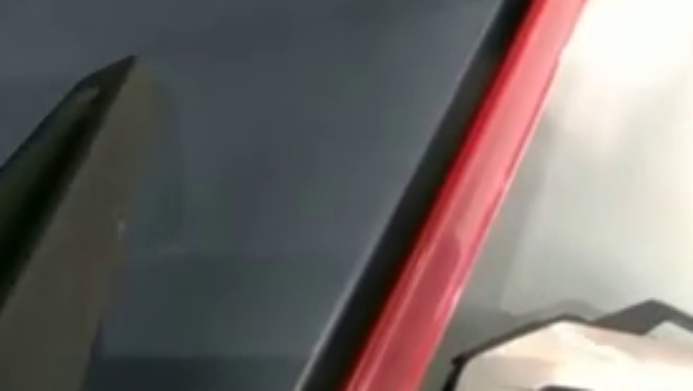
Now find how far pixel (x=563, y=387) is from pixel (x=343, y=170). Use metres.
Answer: 0.842 metres
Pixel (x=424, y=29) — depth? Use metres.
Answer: 0.246 metres
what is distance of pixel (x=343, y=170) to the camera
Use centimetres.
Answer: 22.6 centimetres
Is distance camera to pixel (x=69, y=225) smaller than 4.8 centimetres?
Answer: nope
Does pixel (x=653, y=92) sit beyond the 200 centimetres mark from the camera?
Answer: nope
